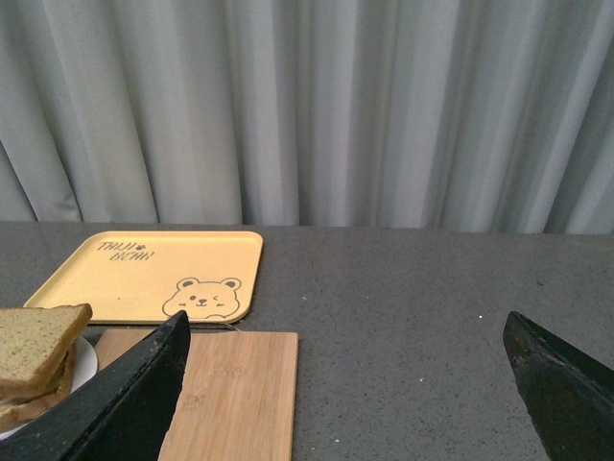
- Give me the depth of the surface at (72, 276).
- 584 mm or so.
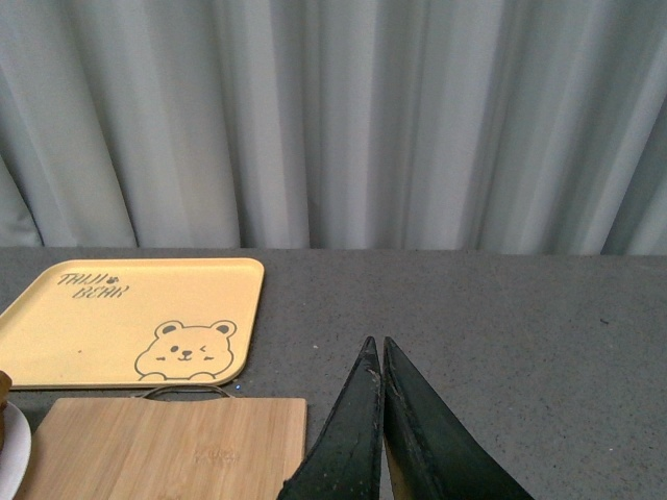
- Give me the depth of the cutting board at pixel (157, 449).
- 346 mm or so.
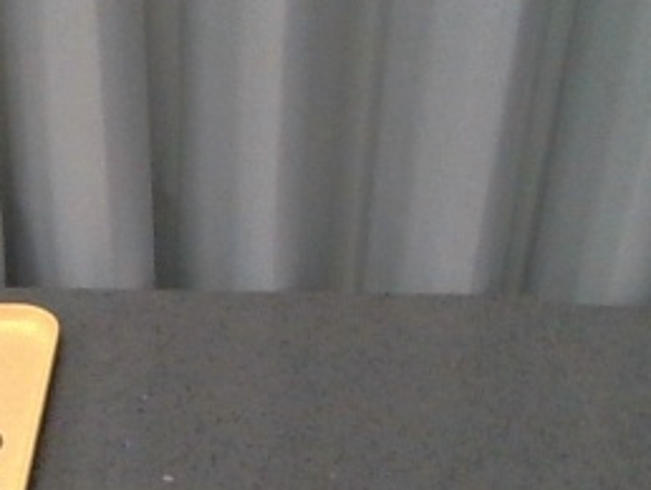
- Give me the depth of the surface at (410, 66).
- 692 mm or so.
